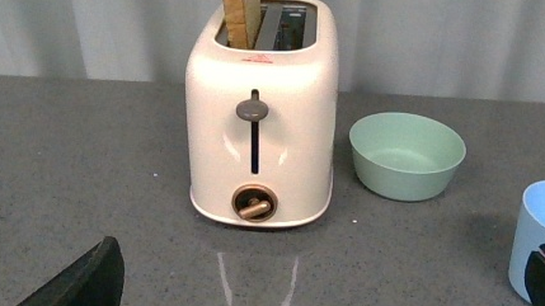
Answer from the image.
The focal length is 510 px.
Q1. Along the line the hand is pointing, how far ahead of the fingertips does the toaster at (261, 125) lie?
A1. 27.4 cm.

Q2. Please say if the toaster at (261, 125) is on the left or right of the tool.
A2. Left.

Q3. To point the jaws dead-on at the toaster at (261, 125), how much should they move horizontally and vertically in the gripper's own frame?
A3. 1.9 cm to the left and 11.0 cm down.

